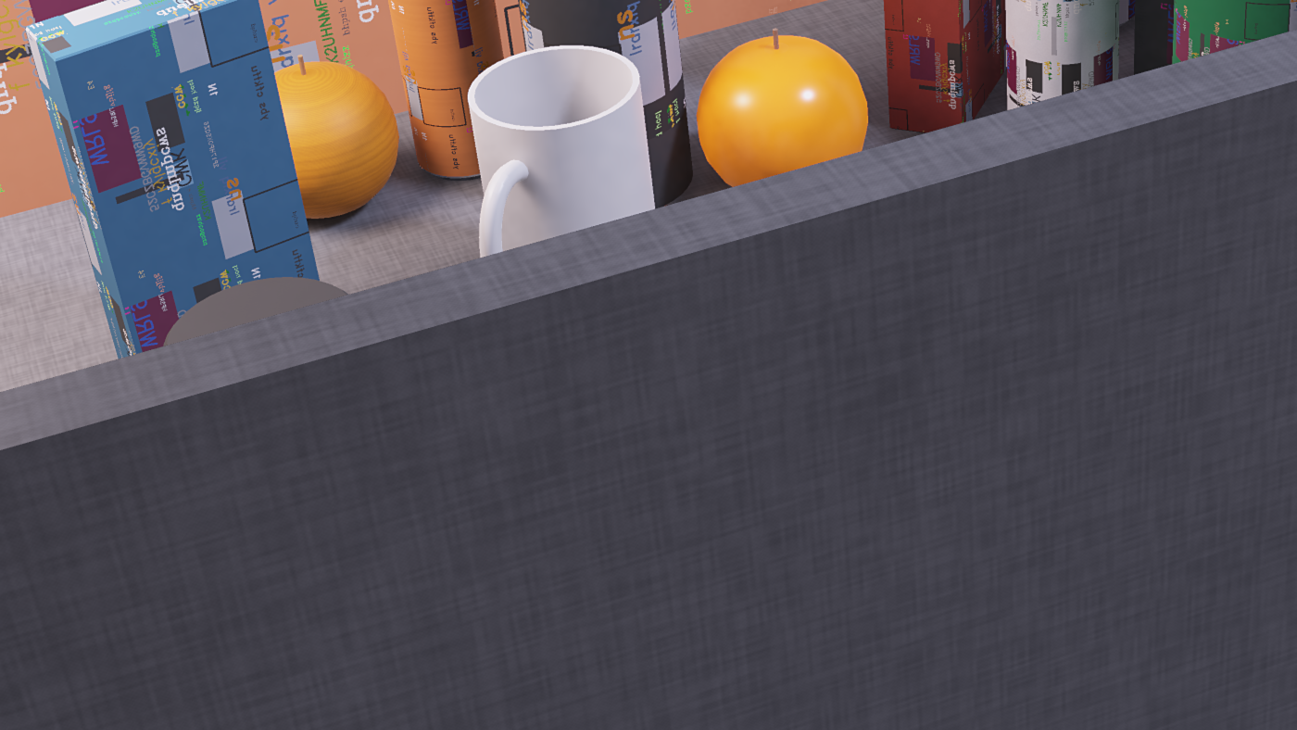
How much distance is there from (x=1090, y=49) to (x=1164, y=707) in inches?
23.22

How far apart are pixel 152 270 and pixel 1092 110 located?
61.4cm

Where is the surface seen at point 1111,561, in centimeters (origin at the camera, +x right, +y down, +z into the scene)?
(11.3, 4.8, 57.6)

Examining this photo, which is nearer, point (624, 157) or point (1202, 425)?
point (1202, 425)

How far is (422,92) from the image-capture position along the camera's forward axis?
119.6cm

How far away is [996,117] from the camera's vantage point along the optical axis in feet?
1.696

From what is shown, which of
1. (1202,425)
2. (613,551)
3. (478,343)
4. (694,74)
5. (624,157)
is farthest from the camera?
(694,74)

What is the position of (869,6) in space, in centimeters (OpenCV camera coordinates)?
(12.5, -20.4, 134.0)

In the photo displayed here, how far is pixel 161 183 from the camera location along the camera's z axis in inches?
40.30

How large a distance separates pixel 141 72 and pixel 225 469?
0.556 metres

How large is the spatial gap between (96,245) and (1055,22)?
46.2 centimetres

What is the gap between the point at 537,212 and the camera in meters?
1.061

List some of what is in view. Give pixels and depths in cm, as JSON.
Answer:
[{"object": "box", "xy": [171, 155], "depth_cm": 102.0}]

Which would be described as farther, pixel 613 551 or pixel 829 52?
pixel 829 52

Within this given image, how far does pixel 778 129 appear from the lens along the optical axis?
1126 mm

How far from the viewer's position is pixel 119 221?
102.1 centimetres

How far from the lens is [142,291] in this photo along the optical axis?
3.423 feet

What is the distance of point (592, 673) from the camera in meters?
0.536
